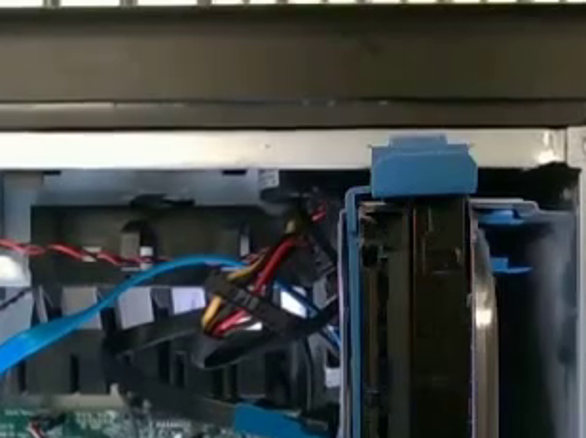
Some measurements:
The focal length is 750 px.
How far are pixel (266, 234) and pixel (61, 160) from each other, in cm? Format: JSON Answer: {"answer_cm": 8.4}
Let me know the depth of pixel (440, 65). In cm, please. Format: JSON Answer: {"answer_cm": 20.8}
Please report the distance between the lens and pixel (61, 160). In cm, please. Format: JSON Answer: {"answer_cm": 21.7}
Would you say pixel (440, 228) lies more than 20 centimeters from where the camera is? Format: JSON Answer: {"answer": false}
